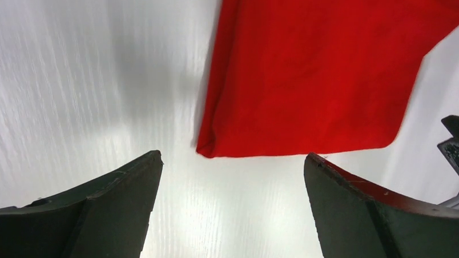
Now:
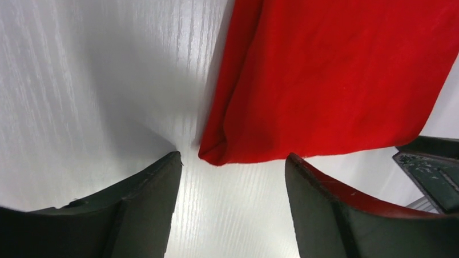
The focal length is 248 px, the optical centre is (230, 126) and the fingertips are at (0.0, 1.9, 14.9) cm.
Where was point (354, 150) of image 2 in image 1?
[334, 151]
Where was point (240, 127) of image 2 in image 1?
[226, 126]
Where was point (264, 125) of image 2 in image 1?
[245, 125]
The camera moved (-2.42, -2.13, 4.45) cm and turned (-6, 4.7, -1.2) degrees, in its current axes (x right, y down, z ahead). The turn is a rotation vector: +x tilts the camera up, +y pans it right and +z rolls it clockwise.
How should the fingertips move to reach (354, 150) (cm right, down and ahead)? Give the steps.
In image 1: (334, 151)
Lens distortion: small
With the camera's turn undone = (334, 151) rotated by (6, -4.7, 1.2) degrees = (310, 126)
Parallax in x = 310 - 354 = -44 px
Pixels from centre = 310 - 230 = 80 px
Depth = (focal length · move right - pixels from centre · move ahead) / parallax = (248 · (-2.42) - 80 · 4.45) / (-44) = (-600.16 - 356) / (-44) = -956.16 / (-44) = 21.7 cm
Right of the camera ≈ 11.0 cm
Down from the camera ≈ 2.1 cm
Offset = (right, down, depth) - fingertips = (11.0, 2.1, 21.7) - (0.0, 1.9, 14.9) = (11.0, 0.2, 6.8) cm
If I closed now, would that point be between the fingertips? no
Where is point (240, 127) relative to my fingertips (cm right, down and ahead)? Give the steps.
In image 1: (226, 126)
Lens distortion: small
With the camera's turn undone = (226, 126) rotated by (6, -4.7, 1.2) degrees = (206, 100)
Parallax in x = 206 - 240 = -34 px
Pixels from centre = 206 - 230 = -24 px
Depth = (focal length · move right - pixels from centre · move ahead) / parallax = (248 · (-2.42) - (-24) · 4.45) / (-34) = (-600.16 - (-106.8)) / (-34) = -493.36 / (-34) = 14.5 cm
Right of the camera = (x - centre x) · depth / focal length = (240 - 230) · 14.5 / 248 = 0.6 cm
Down from the camera = (y - centre y) · depth / focal length = (127 - 126) · 14.5 / 248 = 0.1 cm
Offset = (right, down, depth) - fingertips = (0.6, 0.1, 14.5) - (0.0, 1.9, 14.9) = (0.6, -1.8, -0.4) cm
If I closed now, would that point be between the fingertips? maybe
